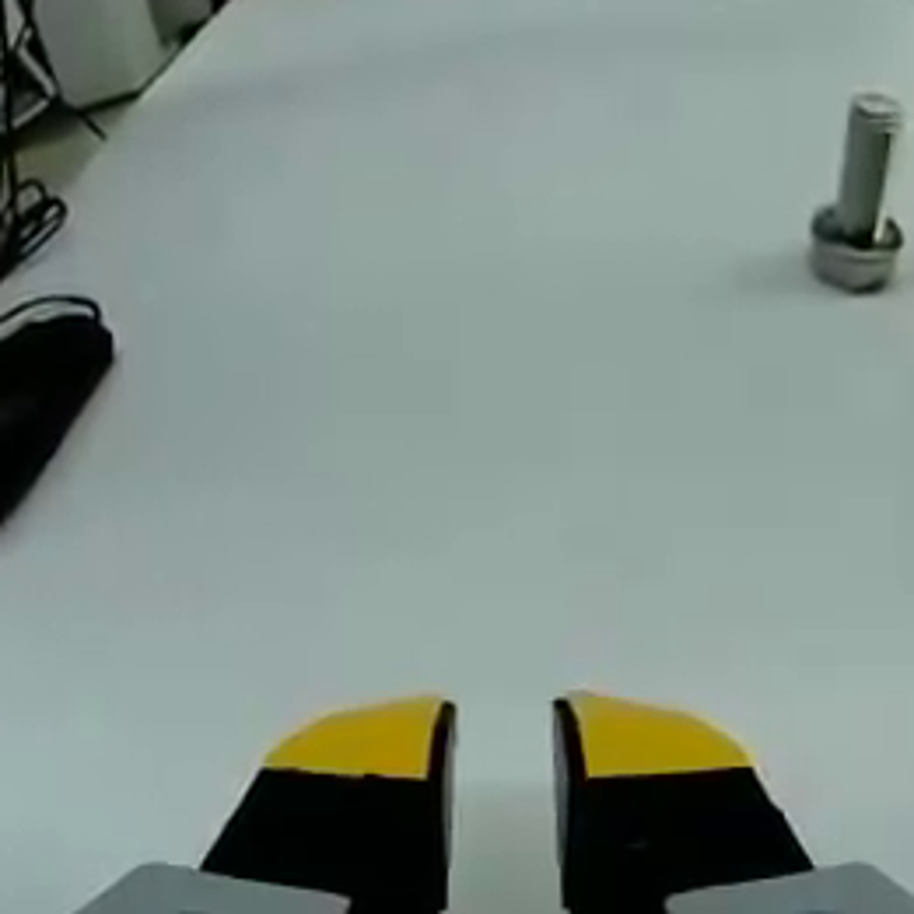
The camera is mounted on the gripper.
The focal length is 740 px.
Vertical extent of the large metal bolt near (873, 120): 68 millimeters
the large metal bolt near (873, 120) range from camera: 208 millimeters
